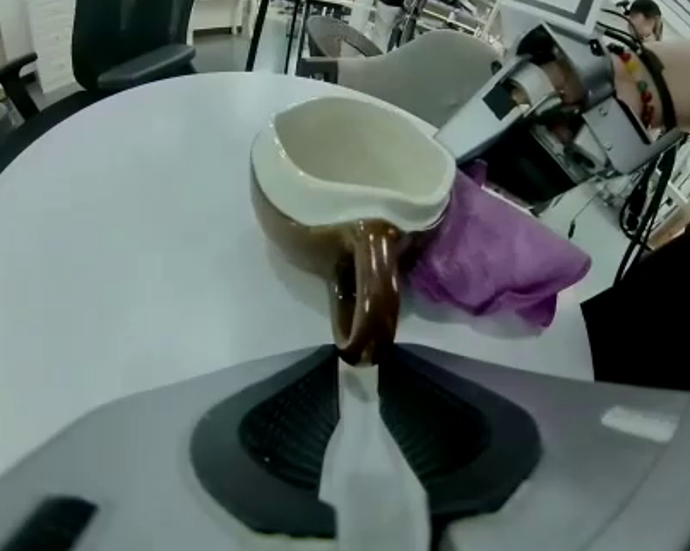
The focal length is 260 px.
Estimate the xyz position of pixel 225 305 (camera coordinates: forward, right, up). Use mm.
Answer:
(134, -63, -17)

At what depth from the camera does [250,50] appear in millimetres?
1252

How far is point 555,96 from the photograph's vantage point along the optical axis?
0.110 metres

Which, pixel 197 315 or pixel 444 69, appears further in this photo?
pixel 444 69

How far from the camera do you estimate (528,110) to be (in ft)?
0.389

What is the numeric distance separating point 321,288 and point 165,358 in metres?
0.089

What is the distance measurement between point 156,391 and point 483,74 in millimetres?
788

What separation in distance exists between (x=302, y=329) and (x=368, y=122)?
11.9 cm

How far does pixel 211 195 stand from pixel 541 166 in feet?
0.813

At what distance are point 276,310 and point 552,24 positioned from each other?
0.800 feet

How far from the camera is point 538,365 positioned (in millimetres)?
164

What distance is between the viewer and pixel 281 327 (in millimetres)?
136

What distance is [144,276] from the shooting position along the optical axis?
127mm

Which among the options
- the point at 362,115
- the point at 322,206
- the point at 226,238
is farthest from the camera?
the point at 226,238

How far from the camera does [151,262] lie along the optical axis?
0.430 feet

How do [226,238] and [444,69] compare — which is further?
[444,69]

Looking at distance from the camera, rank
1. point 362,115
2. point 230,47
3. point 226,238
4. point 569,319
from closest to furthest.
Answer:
point 362,115 < point 226,238 < point 569,319 < point 230,47

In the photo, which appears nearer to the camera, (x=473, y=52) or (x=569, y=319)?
(x=569, y=319)

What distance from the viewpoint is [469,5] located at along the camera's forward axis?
2.203 metres

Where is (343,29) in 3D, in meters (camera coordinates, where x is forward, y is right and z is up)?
(0.819, -0.021, 1.065)

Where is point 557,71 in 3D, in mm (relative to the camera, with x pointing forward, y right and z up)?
(101, 137, 123)

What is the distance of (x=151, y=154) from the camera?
0.162 meters

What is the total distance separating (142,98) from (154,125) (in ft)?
0.202
